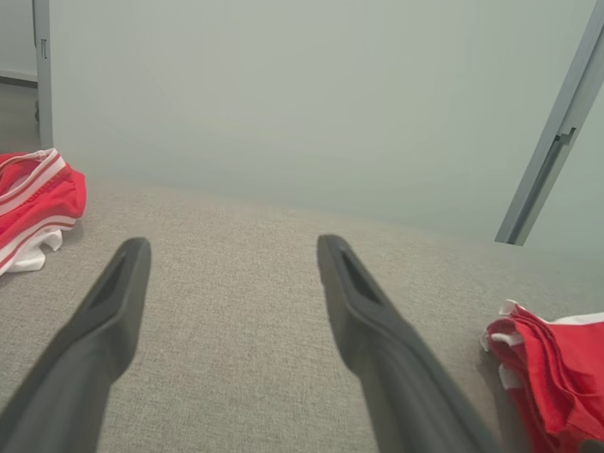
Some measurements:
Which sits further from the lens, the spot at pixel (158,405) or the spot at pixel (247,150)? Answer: the spot at pixel (247,150)
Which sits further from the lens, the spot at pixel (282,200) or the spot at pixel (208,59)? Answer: the spot at pixel (282,200)
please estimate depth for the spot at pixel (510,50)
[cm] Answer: 77.9 cm
